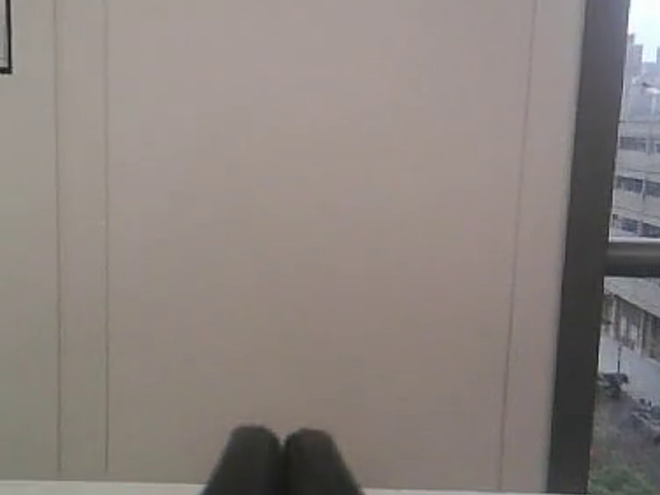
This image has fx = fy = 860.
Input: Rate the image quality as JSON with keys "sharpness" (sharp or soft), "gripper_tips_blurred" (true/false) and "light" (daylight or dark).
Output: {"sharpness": "soft", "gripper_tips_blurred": true, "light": "daylight"}
Input: distance from camera to point (592, 213)?
Output: Roughly 85.8 cm from the viewpoint.
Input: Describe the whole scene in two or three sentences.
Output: The view is mostly a plain pale wall with a few thin vertical lines, and two dark gripper tips poke in at the bottom. On the right, a dark frame borders a window looking out from a height onto buildings, with some greenery below.
Input: How much distance separates the camera from the pale wall near (299, 144)?
Output: About 82.5 cm from the camera.
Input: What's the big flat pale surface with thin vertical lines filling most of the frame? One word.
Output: Wall
